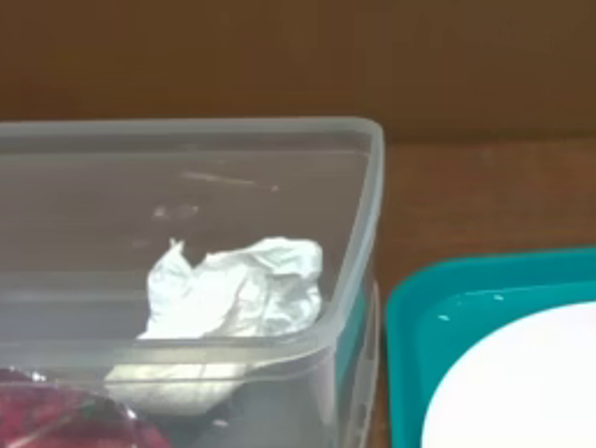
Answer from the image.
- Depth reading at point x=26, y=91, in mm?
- 673 mm
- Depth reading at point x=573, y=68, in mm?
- 560 mm
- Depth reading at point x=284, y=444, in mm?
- 250 mm
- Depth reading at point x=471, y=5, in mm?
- 554 mm
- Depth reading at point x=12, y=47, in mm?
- 655 mm
